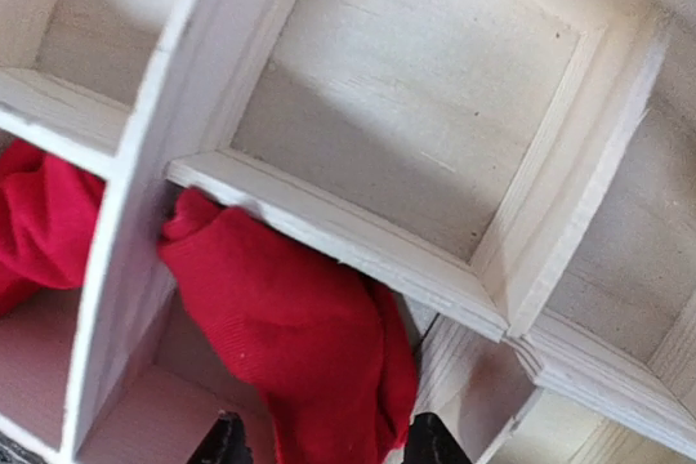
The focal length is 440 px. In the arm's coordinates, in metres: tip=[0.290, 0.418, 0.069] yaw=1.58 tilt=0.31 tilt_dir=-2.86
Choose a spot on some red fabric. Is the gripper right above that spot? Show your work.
Red fabric: at (312, 333)
Going straight down, the gripper lands at: (335, 405)
Error right in the image: about -0.005 m
Error up in the image: about 0.017 m
Image right, in the arm's axes = (cos(yaw), sin(yaw)) = (cos(1.58), sin(1.58)) = (-0.009, 1.000)
Image up, in the arm's axes = (-sin(yaw), cos(yaw)) = (-1.000, -0.009)
Move = error right * image right + error up * image up = -0.005 * (-0.009, 1.000) + 0.017 * (-1.000, -0.009) = (-0.017, -0.005) m
Goal = tip + move = (0.290, 0.418) + (-0.017, -0.005) = (0.273, 0.413) m
Distance to move = sqrt((-0.017)^2 + (-0.005)^2) = 0.018 m
Lined up (within 0.02 m)? 0.018 < 0.02, so yes
